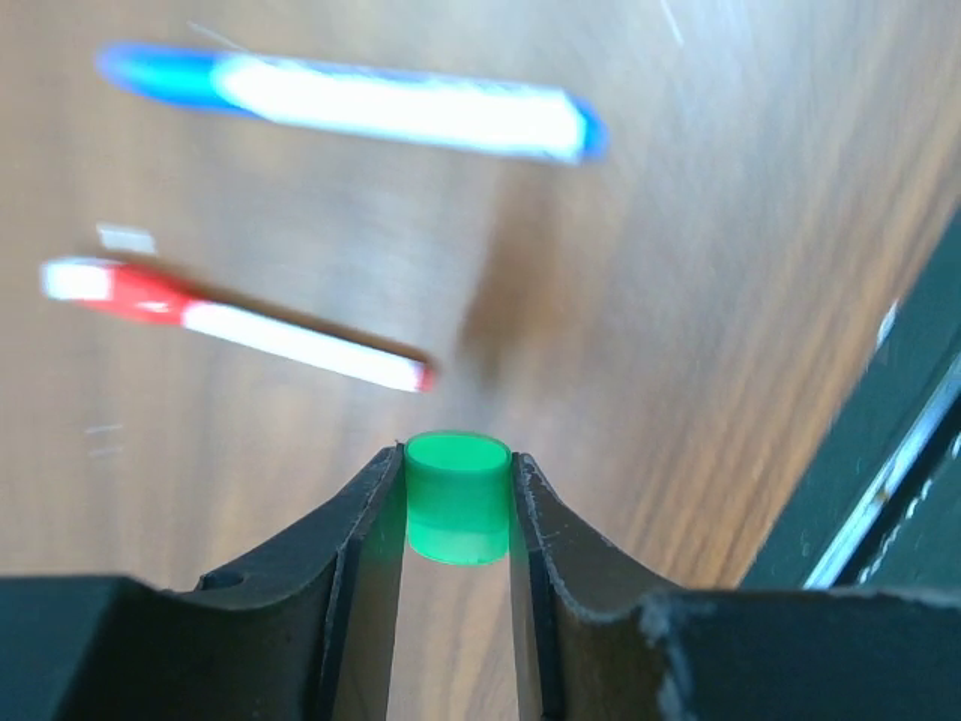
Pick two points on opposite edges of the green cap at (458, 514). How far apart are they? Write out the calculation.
True span: about 3.1 cm
Edges: (458, 433), (458, 564)
Apparent span = 564 - 433 = 131 px
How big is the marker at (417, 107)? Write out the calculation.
True span: about 14.1 cm
Edges: (101, 69), (603, 130)
Apparent span = sqrt((603 - 101)^2 + (130 - 69)^2) = 506 px
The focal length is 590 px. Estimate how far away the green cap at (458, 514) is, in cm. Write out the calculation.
Depth = focal length * true span / apparent span = 590 * 3.1 / 131 = 14.0 cm
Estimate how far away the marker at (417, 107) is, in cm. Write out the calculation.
Depth = focal length * true span / apparent span = 590 * 14.1 / 506 = 16.4 cm
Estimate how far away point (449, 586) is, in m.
0.23
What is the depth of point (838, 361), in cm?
17.8
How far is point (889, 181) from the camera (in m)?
0.16
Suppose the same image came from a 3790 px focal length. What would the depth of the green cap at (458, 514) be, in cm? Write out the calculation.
Depth = focal length * true span / apparent span = 3790 * 3.1 / 131 = 89.7 cm
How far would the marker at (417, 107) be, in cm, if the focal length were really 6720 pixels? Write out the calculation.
Depth = focal length * true span / apparent span = 6720 * 14.1 / 506 = 187.3 cm
